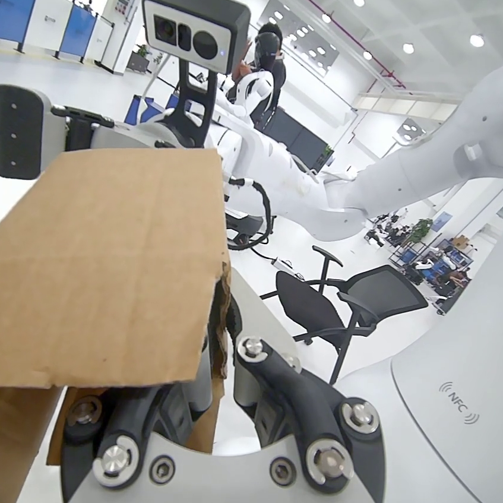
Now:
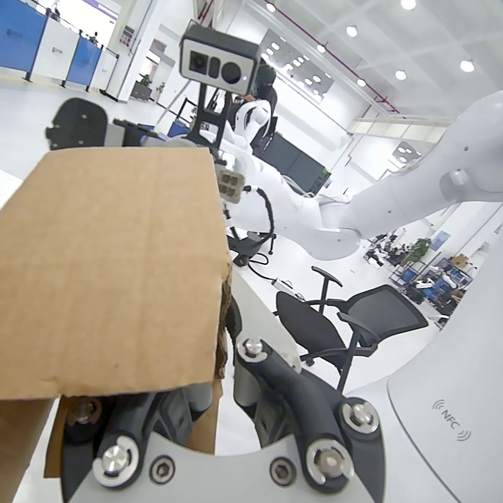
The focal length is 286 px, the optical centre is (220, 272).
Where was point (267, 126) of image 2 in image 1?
[269, 100]
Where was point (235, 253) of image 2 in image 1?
[235, 233]
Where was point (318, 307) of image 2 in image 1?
[318, 287]
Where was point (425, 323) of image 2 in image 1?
[424, 304]
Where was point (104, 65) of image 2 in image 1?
[99, 35]
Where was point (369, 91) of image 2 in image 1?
[375, 65]
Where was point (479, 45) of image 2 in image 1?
[490, 19]
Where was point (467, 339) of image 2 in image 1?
[478, 322]
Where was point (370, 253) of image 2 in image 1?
[371, 234]
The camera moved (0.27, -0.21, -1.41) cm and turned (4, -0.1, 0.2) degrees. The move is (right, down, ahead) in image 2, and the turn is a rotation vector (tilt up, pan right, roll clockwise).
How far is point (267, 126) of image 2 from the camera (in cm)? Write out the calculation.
Same point in image 1: (269, 100)
Lens distortion: small
With the camera's turn undone = (269, 100) rotated by (-4, 0.1, -0.2) degrees = (267, 126)
Disparity in x = 267 − 267 = 0 px, too small to triangulate
Depth by eye ≈ 232.5 cm
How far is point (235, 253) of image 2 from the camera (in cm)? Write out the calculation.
Same point in image 1: (235, 233)
Lens distortion: small
With the camera's turn undone = (235, 233) rotated by (-4, 0.1, -0.2) degrees = (235, 253)
Disparity in x = 235 − 235 = 0 px, too small to triangulate
Depth by eye ≈ 278.4 cm
